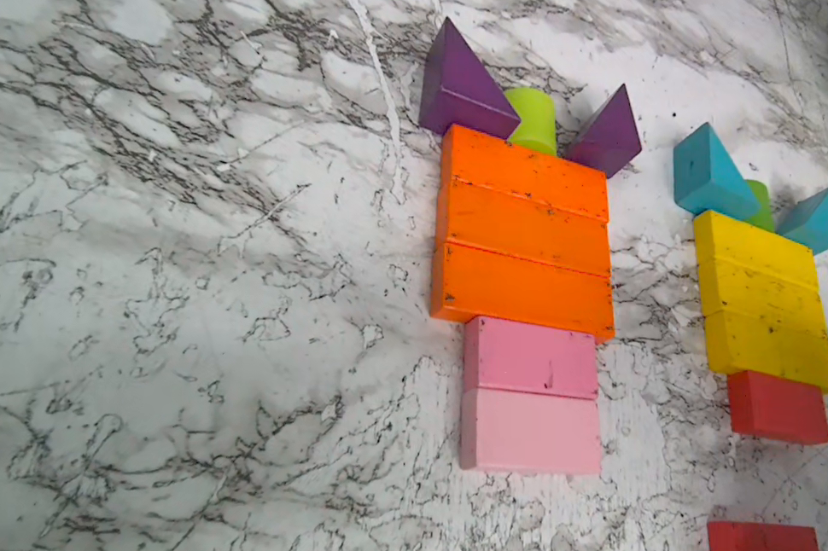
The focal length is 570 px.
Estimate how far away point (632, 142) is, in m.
0.297
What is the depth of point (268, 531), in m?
0.193
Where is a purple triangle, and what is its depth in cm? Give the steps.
Position in the image: (463, 97)
Opposite edges: (418, 120), (487, 70)
Span in the image = √((487 − 418)² + (120 − 70)²) = 85 px
Real span ≈ 3.9 cm
Distance = focal length × real span ÷ span in the image = 570 × 3.9 ÷ 85 = 26.2 cm
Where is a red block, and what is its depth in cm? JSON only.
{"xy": [776, 407], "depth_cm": 30.5}
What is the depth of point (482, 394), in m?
0.229
